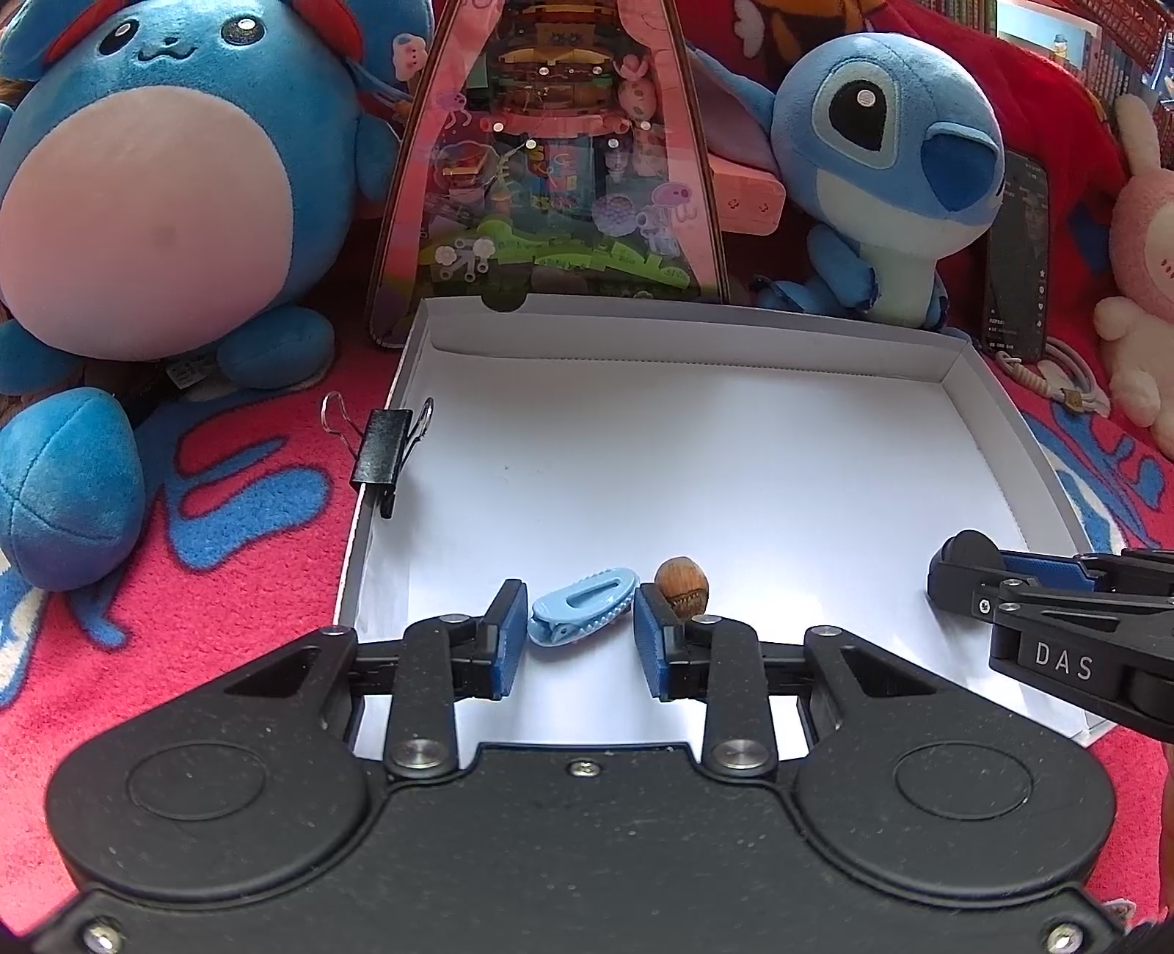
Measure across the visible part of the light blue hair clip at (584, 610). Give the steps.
Real size ~ 1.7 cm
Edges: (573, 583), (594, 632)
Apparent size = sqrt((594 - 573)**2 + (632 - 583)**2) = 53 px
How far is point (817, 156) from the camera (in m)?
0.209
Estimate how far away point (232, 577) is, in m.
0.167
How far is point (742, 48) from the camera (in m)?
0.240
